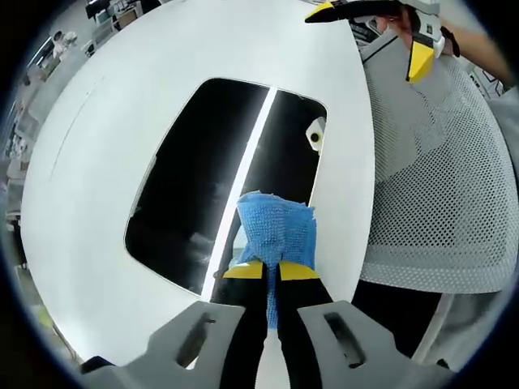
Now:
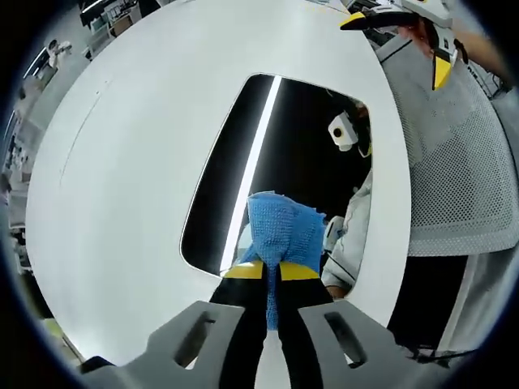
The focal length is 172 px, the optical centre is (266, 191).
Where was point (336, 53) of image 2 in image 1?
[309, 53]
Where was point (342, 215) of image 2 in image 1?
hidden
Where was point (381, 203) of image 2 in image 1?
[326, 221]
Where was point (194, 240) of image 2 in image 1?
[135, 238]
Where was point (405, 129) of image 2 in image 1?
[381, 134]
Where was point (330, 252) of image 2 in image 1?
hidden
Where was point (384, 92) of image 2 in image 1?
[359, 93]
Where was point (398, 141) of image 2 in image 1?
[365, 147]
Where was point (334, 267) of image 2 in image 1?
hidden
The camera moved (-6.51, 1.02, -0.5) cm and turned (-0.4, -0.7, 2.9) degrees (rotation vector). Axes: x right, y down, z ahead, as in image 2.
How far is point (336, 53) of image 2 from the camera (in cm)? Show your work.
Match in image 1: (309, 53)
Lens distortion: too large to triangulate
Estimated depth ≈ 22.5 cm
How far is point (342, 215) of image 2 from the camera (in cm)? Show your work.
Match in image 1: hidden, so can't triangulate
Estimated depth ≈ 14.9 cm
